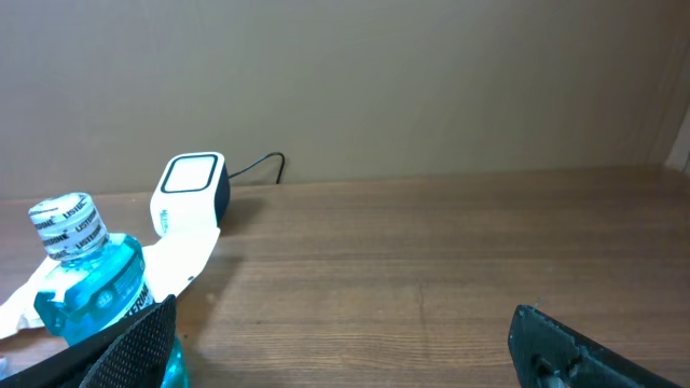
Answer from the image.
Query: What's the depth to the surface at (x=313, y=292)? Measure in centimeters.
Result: 37.5 cm.
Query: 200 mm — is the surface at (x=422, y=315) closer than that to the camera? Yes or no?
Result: No.
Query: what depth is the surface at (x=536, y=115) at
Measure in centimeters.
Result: 58.0 cm.
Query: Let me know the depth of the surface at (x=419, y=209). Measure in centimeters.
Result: 52.0 cm.
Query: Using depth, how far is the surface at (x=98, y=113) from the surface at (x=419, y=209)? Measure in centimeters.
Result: 56.5 cm.
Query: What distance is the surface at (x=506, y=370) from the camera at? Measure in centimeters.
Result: 27.6 cm.
